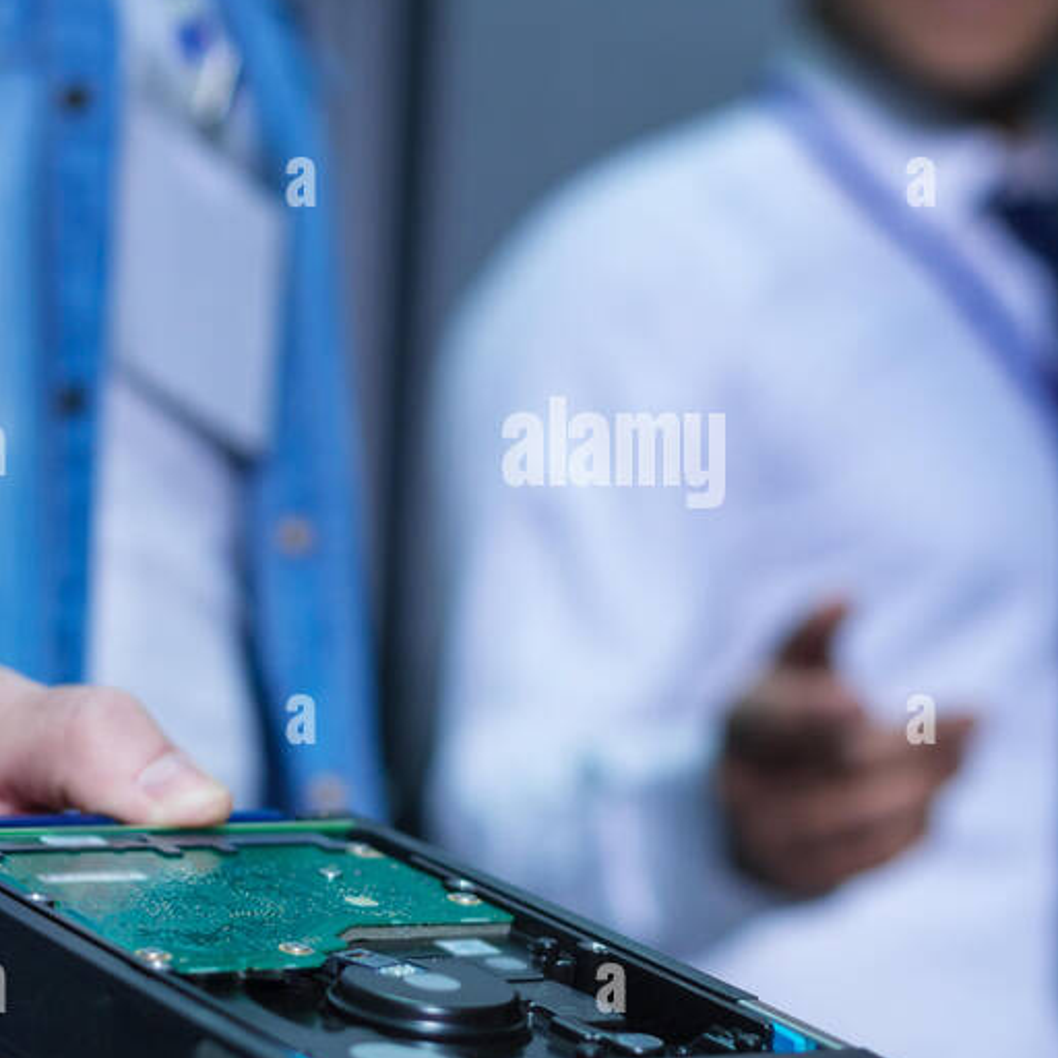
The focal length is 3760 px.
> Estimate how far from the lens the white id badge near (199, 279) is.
110.9 cm
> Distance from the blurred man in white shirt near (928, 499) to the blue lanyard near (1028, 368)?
8.3 cm
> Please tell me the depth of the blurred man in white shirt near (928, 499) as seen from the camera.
149.5 cm
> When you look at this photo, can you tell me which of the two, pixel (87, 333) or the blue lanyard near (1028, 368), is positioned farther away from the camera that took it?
the blue lanyard near (1028, 368)
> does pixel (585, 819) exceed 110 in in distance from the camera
no
